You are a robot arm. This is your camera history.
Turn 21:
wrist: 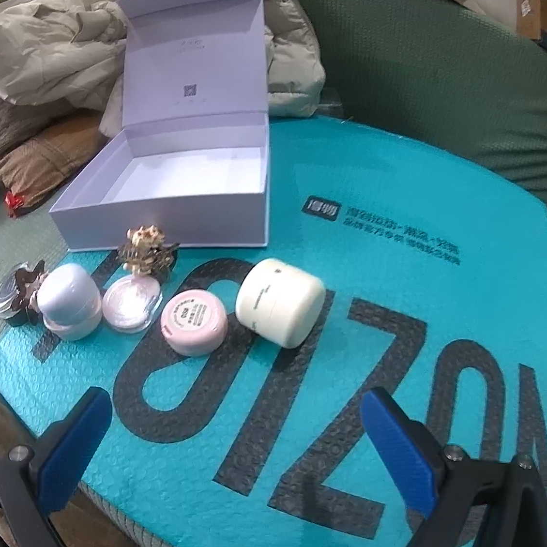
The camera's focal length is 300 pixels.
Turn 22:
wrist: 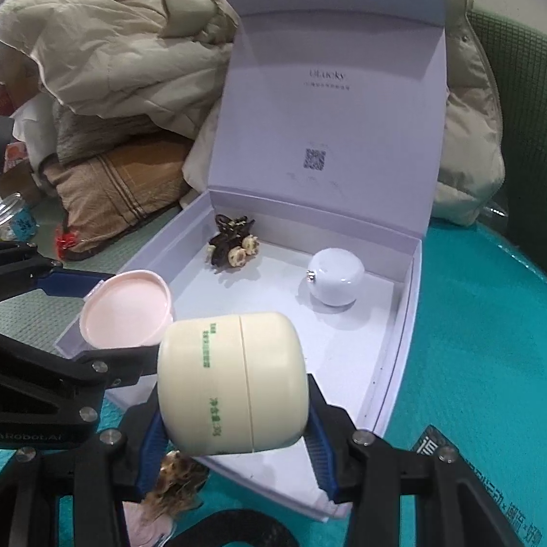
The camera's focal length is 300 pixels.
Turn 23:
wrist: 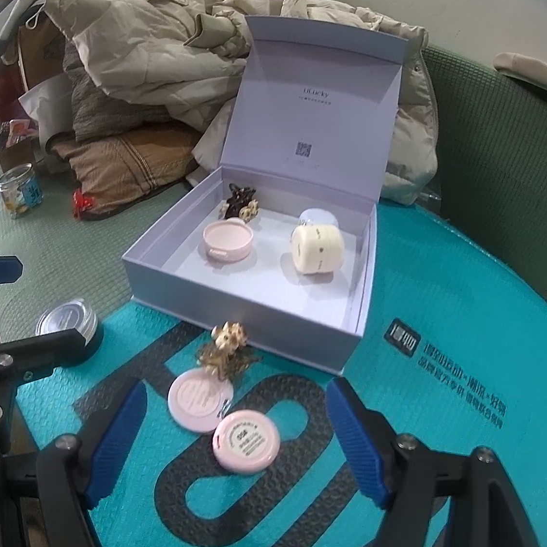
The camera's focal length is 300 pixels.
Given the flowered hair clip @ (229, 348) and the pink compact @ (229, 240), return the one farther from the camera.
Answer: the pink compact
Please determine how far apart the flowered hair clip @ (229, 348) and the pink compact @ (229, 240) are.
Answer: 6.1 inches
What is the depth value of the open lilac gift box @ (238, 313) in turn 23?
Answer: 9.7 inches
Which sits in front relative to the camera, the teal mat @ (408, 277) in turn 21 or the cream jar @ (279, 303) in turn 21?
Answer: the cream jar
